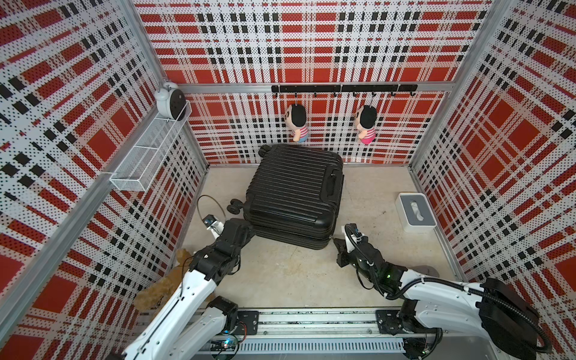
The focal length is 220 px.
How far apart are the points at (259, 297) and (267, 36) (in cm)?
94.6
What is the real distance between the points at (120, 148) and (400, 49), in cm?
102.9
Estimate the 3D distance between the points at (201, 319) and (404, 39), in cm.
111.8
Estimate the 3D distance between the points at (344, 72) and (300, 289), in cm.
86.7
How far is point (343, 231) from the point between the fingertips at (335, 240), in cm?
9.2
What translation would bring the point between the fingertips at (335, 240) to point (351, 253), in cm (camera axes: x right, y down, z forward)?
3.6, 1.8, -10.5
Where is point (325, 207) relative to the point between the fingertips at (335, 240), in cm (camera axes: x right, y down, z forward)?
-4.0, -12.4, -1.0
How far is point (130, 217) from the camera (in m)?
0.734
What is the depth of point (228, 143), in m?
1.173
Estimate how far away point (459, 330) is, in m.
0.536
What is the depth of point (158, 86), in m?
0.885
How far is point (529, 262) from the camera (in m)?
0.646
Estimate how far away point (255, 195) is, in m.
0.834
